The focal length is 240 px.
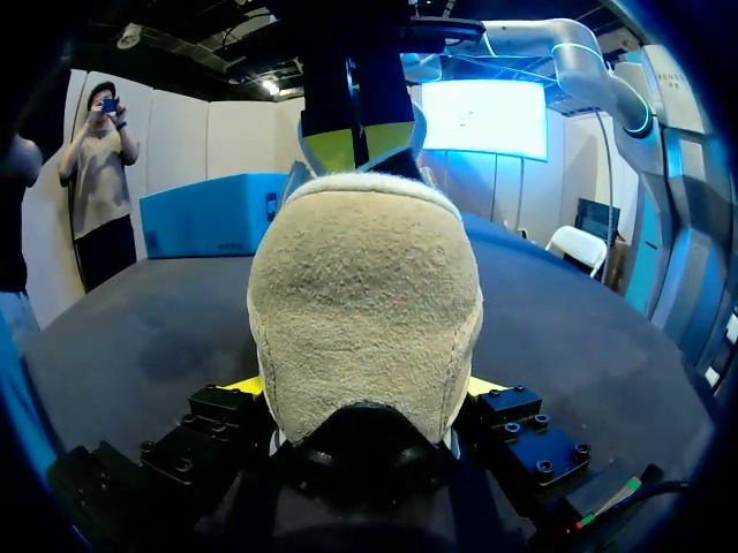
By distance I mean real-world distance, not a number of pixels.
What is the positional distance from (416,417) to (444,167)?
226.9 centimetres

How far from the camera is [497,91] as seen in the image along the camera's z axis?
1.218 meters

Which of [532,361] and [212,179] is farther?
[212,179]

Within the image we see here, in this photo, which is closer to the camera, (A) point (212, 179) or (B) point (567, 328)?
(B) point (567, 328)

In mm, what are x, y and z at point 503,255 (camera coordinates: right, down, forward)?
(265, -52, 420)

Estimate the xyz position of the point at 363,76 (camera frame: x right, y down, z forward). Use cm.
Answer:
(-0.1, -8.6, 7.5)

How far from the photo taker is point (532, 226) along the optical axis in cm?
195.7

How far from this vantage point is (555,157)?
163.3cm

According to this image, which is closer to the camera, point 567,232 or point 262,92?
point 567,232

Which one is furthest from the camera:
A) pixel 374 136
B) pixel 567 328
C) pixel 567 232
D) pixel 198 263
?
pixel 567 232

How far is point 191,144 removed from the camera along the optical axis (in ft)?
5.418

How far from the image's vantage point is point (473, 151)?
160.6 cm

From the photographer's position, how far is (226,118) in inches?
70.94

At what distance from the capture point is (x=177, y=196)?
0.327 metres

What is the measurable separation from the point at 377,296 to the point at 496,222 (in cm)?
236.9

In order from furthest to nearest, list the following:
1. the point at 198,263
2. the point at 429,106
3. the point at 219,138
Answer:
the point at 219,138 → the point at 429,106 → the point at 198,263

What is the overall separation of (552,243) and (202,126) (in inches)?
121.96

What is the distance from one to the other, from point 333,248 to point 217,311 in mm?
222

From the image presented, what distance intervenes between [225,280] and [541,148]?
1.975 metres

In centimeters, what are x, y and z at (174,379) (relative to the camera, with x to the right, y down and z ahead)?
(-13.9, 7.1, 12.5)

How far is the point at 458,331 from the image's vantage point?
0.060 m

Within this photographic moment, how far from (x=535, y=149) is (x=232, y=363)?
200.2 centimetres

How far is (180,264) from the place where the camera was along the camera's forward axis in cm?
34.9
